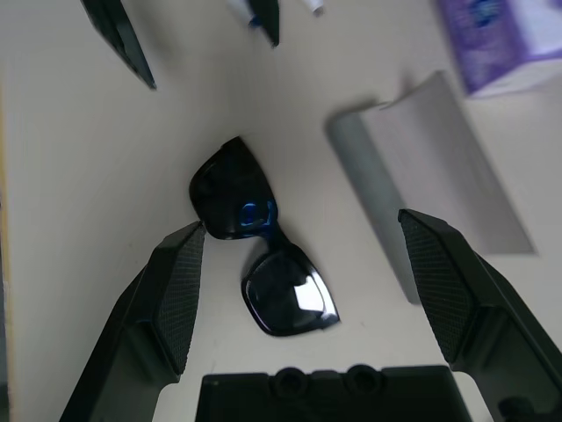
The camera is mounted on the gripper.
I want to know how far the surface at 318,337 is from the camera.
around 24.6 centimeters
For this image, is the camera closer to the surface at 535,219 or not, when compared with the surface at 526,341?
nope
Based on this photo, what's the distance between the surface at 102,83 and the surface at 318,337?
around 23.5 centimeters
